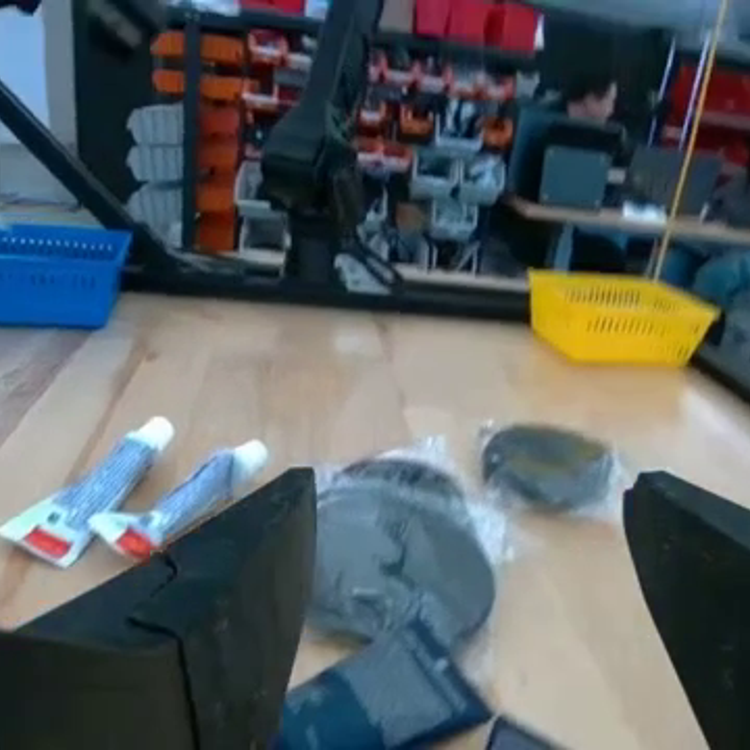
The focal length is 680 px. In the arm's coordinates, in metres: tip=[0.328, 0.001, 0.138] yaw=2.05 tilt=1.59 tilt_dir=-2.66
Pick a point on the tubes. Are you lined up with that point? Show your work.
Tubes: pixel (109, 490)
Going straight down, the gripper lands: below the picture
Error right in the picture: about -0.139 m
Error up in the picture: about 0.187 m
Picture right, in the arm's axes = (cos(yaw), sin(yaw)) = (cos(2.05), sin(2.05)) = (-0.461, 0.887)
Picture up, in the arm's axes = (-sin(yaw), cos(yaw)) = (-0.887, -0.461)
Move = error right * picture right + error up * picture up = -0.139 * (-0.461, 0.887) + 0.187 * (-0.887, -0.461) = (-0.102, -0.210) m
New position = tip + move = (0.328, 0.001) + (-0.102, -0.210) = (0.226, -0.209) m
Length of the move = sqrt((-0.102)^2 + (-0.210)^2) = 0.233 m
Lined up (within 0.02 m)? 0.233 >= 0.02, so no
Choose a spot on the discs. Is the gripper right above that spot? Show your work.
Discs: pixel (401, 544)
Going straight down, the gripper lands: below the picture
Error right in the picture: about 0.000 m
Error up in the picture: about 0.169 m
Picture right, in the arm's axes = (cos(yaw), sin(yaw)) = (cos(2.05), sin(2.05)) = (-0.461, 0.887)
Picture up, in the arm's axes = (-sin(yaw), cos(yaw)) = (-0.887, -0.461)
Move = error right * picture right + error up * picture up = 0.000 * (-0.461, 0.887) + 0.169 * (-0.887, -0.461) = (-0.150, -0.078) m
New position = tip + move = (0.328, 0.001) + (-0.150, -0.078) = (0.178, -0.077) m
Length of the move = sqrt((-0.150)^2 + (-0.078)^2) = 0.169 m
Lined up (within 0.02 m)? 0.169 >= 0.02, so no
